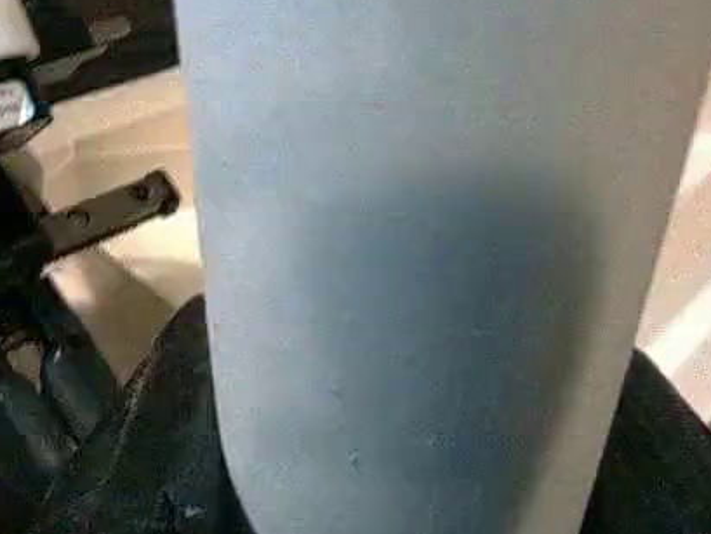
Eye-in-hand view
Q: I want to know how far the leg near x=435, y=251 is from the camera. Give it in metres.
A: 0.050 m.
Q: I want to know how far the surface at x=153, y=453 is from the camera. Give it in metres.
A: 0.066 m.
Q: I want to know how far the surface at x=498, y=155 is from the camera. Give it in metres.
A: 0.047 m.
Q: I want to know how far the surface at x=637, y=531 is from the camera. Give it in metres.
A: 0.067 m.
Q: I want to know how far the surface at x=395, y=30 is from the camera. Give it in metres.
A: 0.043 m.
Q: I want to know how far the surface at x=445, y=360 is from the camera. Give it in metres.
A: 0.053 m.
